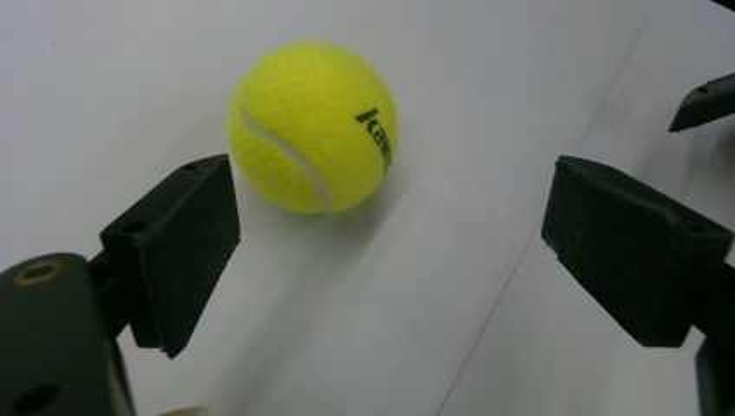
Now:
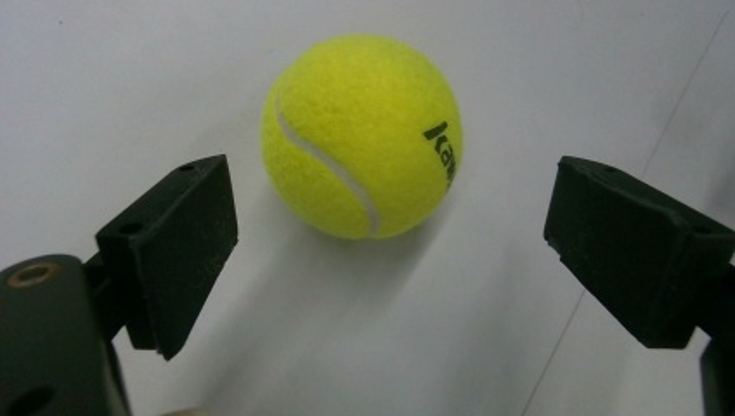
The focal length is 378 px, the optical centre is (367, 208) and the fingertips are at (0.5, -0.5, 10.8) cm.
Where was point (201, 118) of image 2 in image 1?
[181, 121]
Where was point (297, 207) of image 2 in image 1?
[258, 185]
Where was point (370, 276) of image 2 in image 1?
[329, 249]
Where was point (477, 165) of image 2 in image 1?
[424, 153]
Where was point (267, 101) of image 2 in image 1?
[232, 99]
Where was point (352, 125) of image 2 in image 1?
[296, 112]
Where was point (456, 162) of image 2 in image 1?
[390, 142]
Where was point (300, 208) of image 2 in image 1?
[260, 186]
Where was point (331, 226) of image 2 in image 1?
[287, 200]
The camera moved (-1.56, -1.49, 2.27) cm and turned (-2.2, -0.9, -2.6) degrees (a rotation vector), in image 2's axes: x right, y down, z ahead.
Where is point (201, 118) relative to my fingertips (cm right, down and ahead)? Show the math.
Match in image 1: (181, 121)
Lens distortion: small
With the camera's turn undone = (181, 121) rotated by (2.2, 0.9, 2.6) degrees = (191, 98)
Shift in y = 98 − 118 = -20 px
Pixels from centre = 98 − 208 = -110 px
Depth = (focal length × move down − pixels from centre × move ahead) / shift = (378 × (-1.49) − (-110) × 2.27) / (-20) = (-563.22 − (-249.7)) / (-20) = -313.52 / (-20) = 15.7 cm
Right of the camera = (x − centre x) × depth / focal length = (201 − 367) × 15.7 / 378 = -6.9 cm
Down from the camera = (y − centre y) × depth / focal length = (118 − 208) × 15.7 / 378 = -3.7 cm
Offset = (right, down, depth) − fingertips = (-6.9, -3.7, 15.7) − (0.5, -0.5, 10.8) = (-7.4, -3.2, 4.9) cm
If I closed now, would that point be between the fingertips? no
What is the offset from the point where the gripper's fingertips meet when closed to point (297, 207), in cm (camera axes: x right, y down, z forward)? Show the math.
Match in image 1: (258, 185)
Lens distortion: small
With the camera's turn undone = (258, 185) rotated by (2.2, 0.9, 2.6) degrees = (266, 166)
Shift in y = 166 − 207 = -41 px
Pixels from centre = 166 − 208 = -42 px
Depth = (focal length × move down − pixels from centre × move ahead) / shift = (378 × (-1.49) − (-42) × 2.27) / (-41) = (-563.22 − (-95.34)) / (-41) = -467.88 / (-41) = 11.4 cm
Right of the camera = (x − centre x) × depth / focal length = (297 − 367) × 11.4 / 378 = -2.1 cm
Down from the camera = (y − centre y) × depth / focal length = (207 − 208) × 11.4 / 378 = 0.0 cm
Offset = (right, down, depth) − fingertips = (-2.1, 0.0, 11.4) − (0.5, -0.5, 10.8) = (-2.6, 0.5, 0.6) cm
If I closed now, would that point be between the fingertips? maybe
